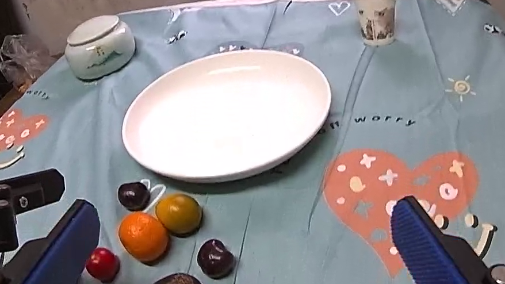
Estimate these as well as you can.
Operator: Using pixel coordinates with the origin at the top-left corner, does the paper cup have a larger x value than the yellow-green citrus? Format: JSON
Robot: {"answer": "yes"}
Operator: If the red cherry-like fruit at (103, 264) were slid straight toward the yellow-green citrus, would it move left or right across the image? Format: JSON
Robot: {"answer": "right"}
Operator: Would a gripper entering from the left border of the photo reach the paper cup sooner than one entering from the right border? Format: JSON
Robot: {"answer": "no"}
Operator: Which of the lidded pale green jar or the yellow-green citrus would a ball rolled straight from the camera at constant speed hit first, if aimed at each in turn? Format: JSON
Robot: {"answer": "the yellow-green citrus"}
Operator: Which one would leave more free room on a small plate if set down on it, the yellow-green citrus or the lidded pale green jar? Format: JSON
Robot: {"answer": "the yellow-green citrus"}
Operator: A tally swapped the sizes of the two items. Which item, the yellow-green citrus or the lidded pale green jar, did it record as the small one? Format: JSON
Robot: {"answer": "the lidded pale green jar"}
